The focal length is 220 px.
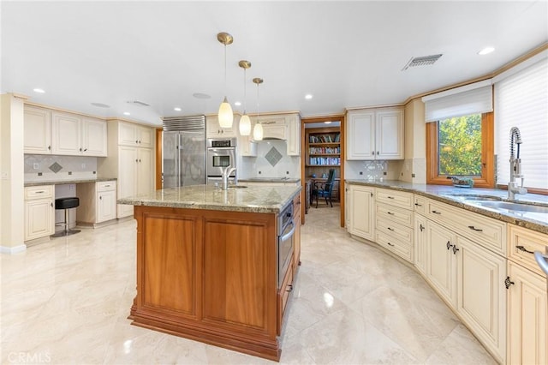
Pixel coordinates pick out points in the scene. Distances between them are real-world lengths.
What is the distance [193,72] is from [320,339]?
283cm

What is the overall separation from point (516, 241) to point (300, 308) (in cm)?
147

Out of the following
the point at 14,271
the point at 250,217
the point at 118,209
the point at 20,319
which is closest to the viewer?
the point at 250,217

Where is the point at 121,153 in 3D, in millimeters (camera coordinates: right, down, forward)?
(-3325, -624, 4836)

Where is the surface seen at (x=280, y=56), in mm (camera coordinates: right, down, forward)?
(63, -1231, 2166)

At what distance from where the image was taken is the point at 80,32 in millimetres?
1809

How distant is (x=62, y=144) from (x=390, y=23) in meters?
5.31

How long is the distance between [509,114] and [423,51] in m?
1.24

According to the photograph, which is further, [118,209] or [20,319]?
[118,209]

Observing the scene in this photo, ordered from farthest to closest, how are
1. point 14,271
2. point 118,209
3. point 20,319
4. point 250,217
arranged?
point 118,209, point 14,271, point 20,319, point 250,217

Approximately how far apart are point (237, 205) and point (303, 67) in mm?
1831

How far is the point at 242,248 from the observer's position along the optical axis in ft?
4.75

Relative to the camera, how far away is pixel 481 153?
2.69 m

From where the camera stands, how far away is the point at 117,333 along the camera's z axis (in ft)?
5.15

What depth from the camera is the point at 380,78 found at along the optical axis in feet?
8.93

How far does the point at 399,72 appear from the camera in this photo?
2.55 m

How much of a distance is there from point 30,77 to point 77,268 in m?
2.33

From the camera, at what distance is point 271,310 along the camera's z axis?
1406mm

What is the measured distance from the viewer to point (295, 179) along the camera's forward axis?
4520 millimetres

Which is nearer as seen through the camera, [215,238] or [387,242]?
[215,238]

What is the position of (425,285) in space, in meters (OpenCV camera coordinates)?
(1.50, 1.02, 2.20)

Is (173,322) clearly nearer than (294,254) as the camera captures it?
Yes

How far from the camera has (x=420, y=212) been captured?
2316mm
